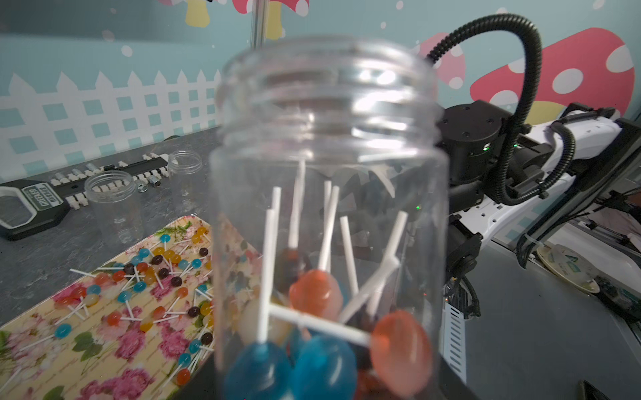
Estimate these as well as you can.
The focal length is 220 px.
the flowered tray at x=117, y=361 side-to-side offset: Left: 24 centimeters.
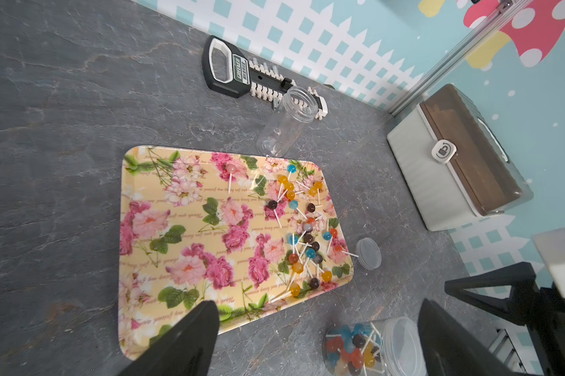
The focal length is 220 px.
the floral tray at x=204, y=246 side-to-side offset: Left: 13 centimeters.
